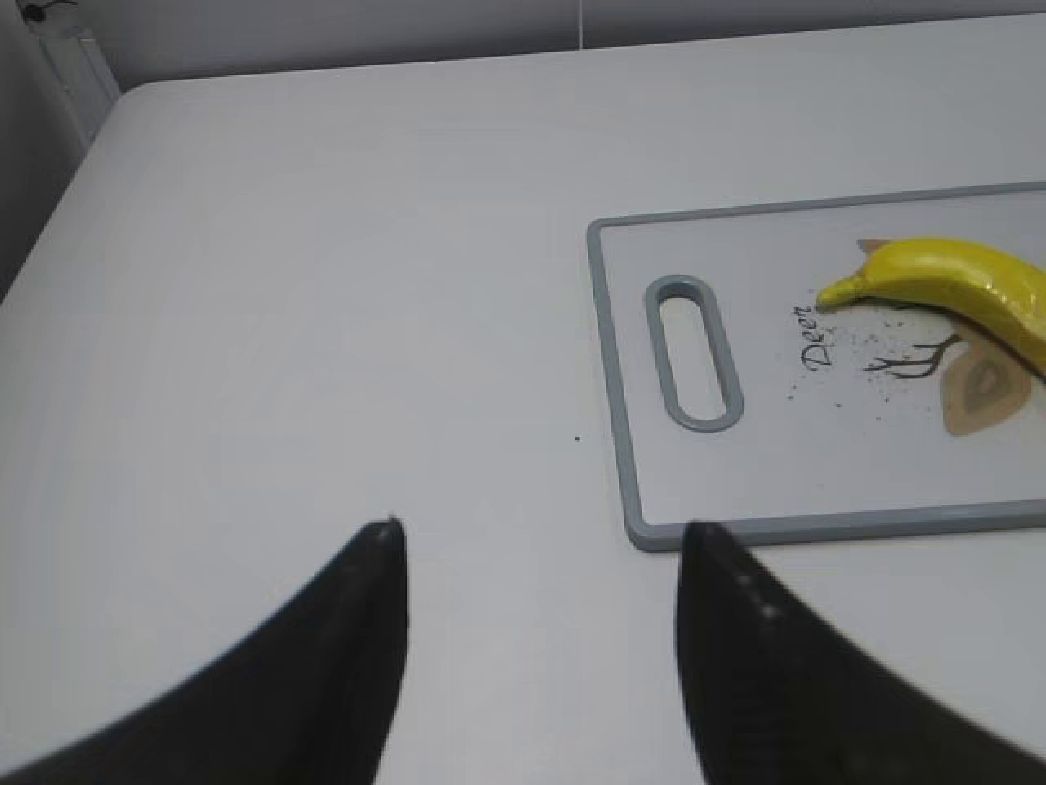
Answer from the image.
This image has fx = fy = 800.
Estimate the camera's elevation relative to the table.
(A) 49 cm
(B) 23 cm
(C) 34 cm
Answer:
(C) 34 cm
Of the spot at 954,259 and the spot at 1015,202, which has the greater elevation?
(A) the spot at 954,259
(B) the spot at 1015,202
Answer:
(A) the spot at 954,259
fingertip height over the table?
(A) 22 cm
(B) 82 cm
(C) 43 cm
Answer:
(A) 22 cm
